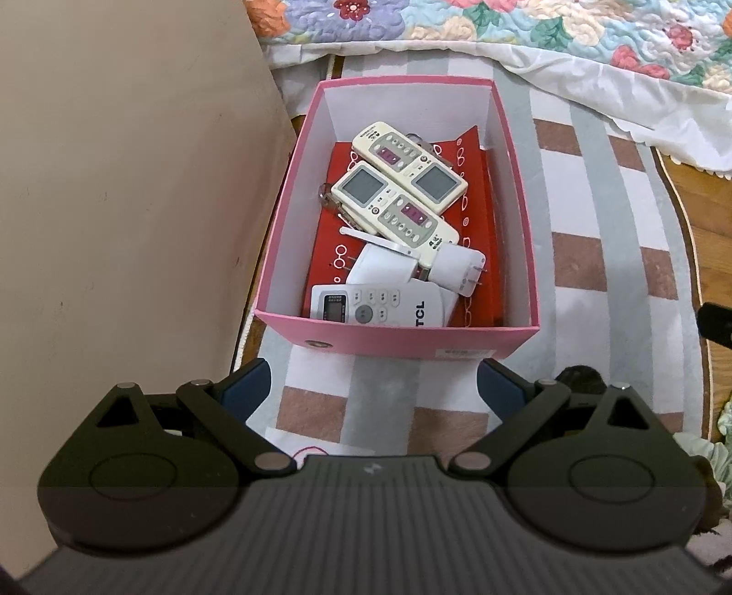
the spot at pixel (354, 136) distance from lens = 39.9 centimetres
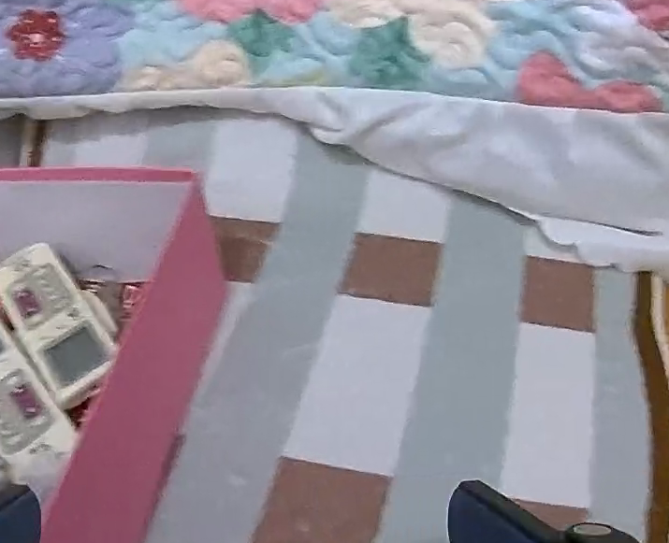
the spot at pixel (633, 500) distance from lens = 37.5 centimetres
